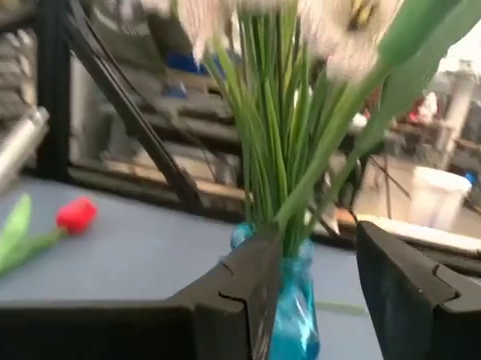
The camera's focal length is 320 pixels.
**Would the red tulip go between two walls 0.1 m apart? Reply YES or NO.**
YES

